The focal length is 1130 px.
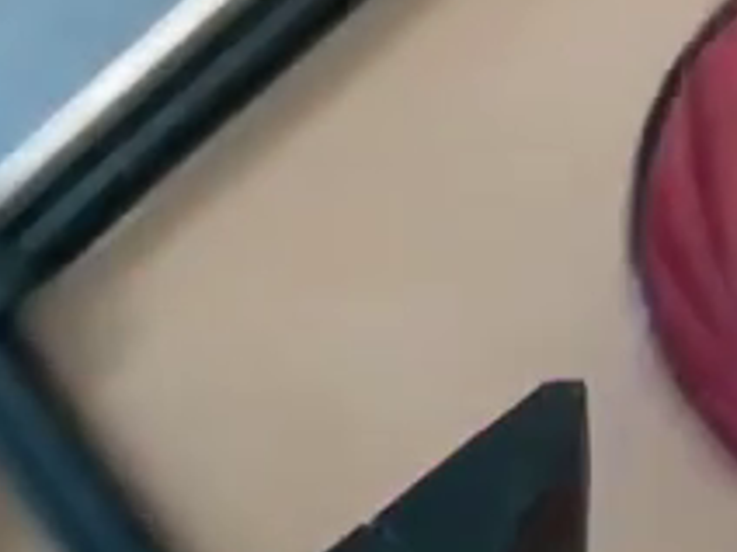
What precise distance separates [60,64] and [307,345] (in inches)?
47.60

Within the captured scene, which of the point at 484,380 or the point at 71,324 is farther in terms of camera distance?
the point at 71,324

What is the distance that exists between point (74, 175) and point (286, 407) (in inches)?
4.16

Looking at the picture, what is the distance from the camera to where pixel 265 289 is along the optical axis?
0.371 metres

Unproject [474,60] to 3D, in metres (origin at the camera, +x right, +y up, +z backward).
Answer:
(0.034, 0.068, -0.356)

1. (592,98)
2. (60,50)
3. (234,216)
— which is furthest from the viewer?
(60,50)

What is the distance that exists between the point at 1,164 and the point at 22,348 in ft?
0.201

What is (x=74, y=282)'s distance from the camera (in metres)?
0.398

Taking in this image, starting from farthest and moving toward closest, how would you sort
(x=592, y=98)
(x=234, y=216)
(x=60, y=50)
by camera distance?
(x=60, y=50), (x=234, y=216), (x=592, y=98)

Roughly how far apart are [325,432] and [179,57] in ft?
0.429

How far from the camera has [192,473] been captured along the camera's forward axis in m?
0.371

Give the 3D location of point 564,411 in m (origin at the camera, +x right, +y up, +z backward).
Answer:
(0.017, -0.012, -0.096)

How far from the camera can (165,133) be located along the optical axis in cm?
38.3

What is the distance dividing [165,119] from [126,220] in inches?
1.44

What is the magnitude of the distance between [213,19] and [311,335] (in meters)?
0.108

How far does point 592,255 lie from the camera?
0.333 meters

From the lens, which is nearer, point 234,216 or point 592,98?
point 592,98

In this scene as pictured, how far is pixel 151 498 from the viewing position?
375 millimetres

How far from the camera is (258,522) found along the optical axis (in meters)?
0.361

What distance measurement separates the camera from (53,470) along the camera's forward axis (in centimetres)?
37.4

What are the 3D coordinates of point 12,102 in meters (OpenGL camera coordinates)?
(-0.422, 0.215, -1.505)

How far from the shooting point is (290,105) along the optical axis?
1.239 ft
